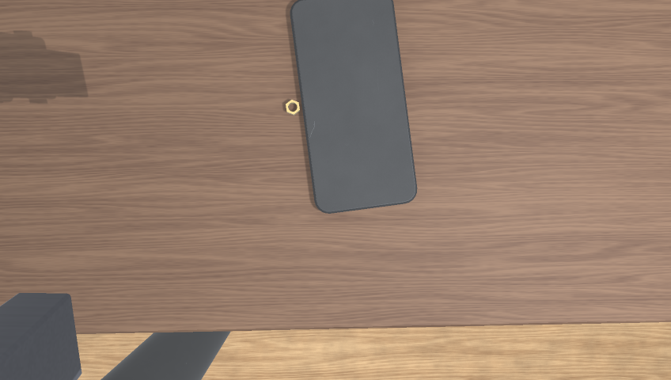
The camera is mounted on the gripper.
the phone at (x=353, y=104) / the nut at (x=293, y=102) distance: 4 centimetres.
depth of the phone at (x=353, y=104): 37 centimetres.
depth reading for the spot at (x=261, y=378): 127 centimetres.
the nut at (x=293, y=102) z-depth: 37 centimetres.
